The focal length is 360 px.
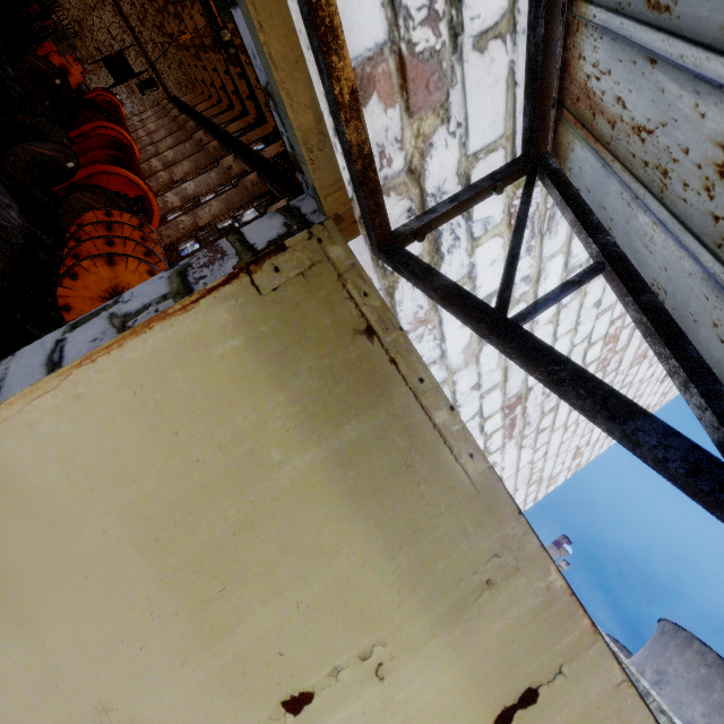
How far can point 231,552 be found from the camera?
4.04ft

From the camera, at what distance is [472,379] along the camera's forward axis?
9.04 feet

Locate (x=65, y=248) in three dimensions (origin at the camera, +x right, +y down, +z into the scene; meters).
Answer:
(-6.12, -2.34, 7.46)

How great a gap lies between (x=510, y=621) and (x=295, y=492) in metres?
0.90

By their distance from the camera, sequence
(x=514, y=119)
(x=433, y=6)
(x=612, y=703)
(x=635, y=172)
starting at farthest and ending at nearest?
(x=514, y=119) → (x=612, y=703) → (x=433, y=6) → (x=635, y=172)

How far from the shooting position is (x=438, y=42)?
126cm

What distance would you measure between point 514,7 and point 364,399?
1.52 m

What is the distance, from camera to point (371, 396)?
1.33 meters

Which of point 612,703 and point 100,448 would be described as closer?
point 100,448

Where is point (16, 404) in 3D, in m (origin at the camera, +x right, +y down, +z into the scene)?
(-1.16, 0.14, 1.21)

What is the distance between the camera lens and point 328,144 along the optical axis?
127cm

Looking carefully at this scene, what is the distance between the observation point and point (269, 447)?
1.28m

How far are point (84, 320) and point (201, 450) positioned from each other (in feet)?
2.51

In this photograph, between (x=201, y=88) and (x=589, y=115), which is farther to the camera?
(x=201, y=88)

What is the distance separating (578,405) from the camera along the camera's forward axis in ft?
3.02

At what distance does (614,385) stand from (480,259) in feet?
12.3

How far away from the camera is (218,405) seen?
4.19ft

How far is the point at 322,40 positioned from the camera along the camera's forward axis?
1031mm

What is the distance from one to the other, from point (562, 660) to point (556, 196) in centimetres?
176

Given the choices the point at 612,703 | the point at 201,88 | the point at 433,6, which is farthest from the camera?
the point at 201,88

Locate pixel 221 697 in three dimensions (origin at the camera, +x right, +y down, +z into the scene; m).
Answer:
(-0.46, 1.10, 1.19)

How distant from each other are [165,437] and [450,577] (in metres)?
1.12

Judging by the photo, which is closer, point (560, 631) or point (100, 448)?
point (100, 448)
